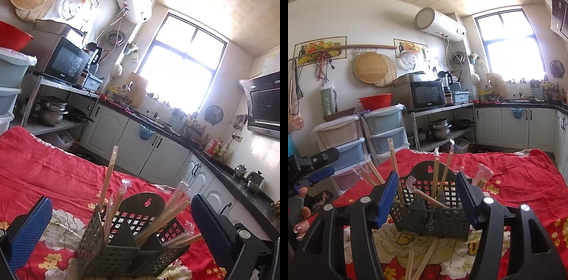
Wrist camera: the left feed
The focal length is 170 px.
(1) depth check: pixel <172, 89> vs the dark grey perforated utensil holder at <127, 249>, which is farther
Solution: pixel <172, 89>
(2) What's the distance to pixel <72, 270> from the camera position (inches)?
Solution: 8.1 inches
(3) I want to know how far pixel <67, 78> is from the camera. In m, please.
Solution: 1.065 metres
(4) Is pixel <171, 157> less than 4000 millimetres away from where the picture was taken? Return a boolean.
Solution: true
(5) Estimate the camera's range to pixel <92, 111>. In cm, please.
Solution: 197.4 centimetres
